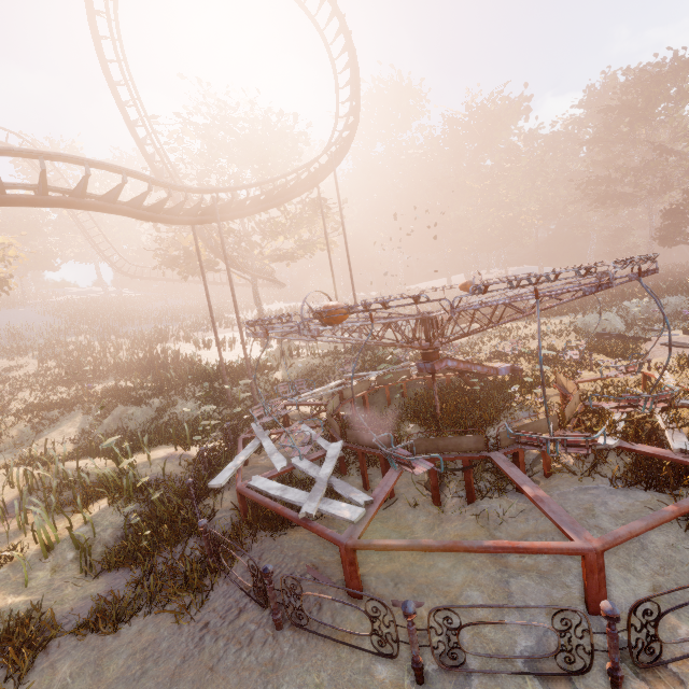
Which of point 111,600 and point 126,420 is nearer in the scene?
point 111,600

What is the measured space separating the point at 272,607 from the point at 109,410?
16.9 m

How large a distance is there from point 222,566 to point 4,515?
723 centimetres

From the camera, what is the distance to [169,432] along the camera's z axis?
47.0 feet

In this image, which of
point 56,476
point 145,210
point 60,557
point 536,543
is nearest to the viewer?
point 536,543

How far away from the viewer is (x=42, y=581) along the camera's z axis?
272 inches

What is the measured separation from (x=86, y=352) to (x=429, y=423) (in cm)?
3037

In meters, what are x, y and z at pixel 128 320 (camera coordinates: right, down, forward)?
(-26.59, -2.98, 42.44)

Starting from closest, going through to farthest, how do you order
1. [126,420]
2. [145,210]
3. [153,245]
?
[145,210] < [126,420] < [153,245]

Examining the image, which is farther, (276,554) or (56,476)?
(56,476)

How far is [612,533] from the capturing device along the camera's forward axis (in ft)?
14.4

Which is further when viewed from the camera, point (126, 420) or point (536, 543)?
point (126, 420)

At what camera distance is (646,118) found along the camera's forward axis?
45.2 meters

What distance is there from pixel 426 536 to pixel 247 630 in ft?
11.4

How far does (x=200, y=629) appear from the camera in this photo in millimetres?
5020

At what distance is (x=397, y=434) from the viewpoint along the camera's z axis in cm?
1048

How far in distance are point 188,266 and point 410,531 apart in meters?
28.9

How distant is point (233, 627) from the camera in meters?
4.97

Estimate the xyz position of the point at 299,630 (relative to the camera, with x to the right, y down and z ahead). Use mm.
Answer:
(-616, 3938, 4746)

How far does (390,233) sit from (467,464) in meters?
72.4

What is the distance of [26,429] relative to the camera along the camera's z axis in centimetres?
1597

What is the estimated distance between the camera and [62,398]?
1911 centimetres

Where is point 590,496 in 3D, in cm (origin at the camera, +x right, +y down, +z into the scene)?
(440, 273, 617)
